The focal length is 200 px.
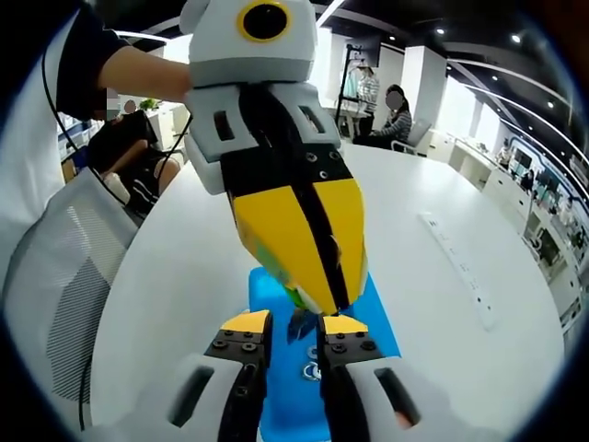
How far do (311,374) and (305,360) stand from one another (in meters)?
0.017

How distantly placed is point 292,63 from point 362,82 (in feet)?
6.633

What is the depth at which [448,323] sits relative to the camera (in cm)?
18.4

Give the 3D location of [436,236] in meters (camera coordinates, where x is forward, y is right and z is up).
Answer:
(0.321, 0.286, -0.022)

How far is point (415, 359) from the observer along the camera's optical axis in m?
0.154

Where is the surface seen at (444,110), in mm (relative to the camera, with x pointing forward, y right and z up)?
(2768, 3278, 2524)

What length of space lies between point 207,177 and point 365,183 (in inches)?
17.30

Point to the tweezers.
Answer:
(298, 322)

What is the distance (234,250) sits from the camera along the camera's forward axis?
263 millimetres

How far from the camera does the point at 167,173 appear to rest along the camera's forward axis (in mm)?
658

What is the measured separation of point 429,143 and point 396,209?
11.792ft

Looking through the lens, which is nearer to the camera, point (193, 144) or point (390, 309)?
point (193, 144)

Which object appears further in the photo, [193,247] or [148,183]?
[148,183]

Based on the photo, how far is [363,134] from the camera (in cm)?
210.1

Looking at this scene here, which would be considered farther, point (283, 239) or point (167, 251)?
point (167, 251)

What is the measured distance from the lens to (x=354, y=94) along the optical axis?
1.439 metres

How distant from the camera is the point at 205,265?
23.8 centimetres

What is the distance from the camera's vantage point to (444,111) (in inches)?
109.61
